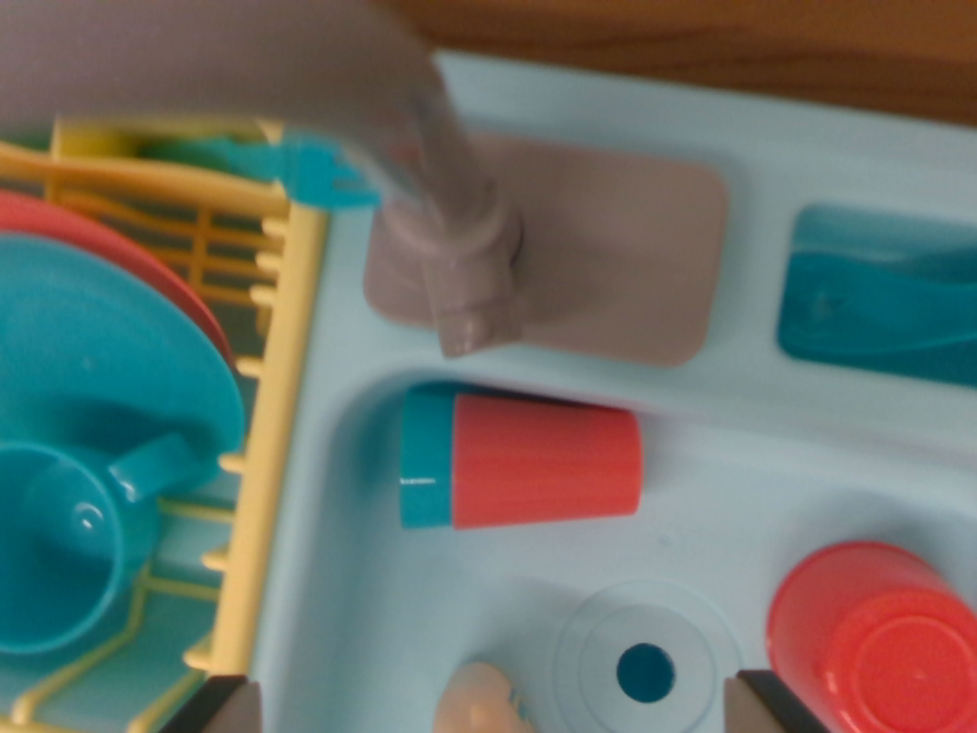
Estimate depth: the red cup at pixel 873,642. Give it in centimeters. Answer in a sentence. The red cup at pixel 873,642 lies at roughly 24.7 cm from the camera.
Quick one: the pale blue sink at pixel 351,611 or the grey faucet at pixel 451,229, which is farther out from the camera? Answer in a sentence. Out of the grey faucet at pixel 451,229 and the pale blue sink at pixel 351,611, the one further from the camera is the pale blue sink.
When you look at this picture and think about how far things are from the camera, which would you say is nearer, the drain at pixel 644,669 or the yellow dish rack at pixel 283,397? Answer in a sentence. Out of the drain at pixel 644,669 and the yellow dish rack at pixel 283,397, closest to the camera is the yellow dish rack.
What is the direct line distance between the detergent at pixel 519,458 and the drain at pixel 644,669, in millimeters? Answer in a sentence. The estimated distance from the drain at pixel 644,669 to the detergent at pixel 519,458 is 86 mm.
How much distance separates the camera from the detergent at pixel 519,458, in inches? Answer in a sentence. The range from the camera to the detergent at pixel 519,458 is 10.4 in.
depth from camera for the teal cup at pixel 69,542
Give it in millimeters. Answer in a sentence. The teal cup at pixel 69,542 appears at a camera distance of 299 mm.
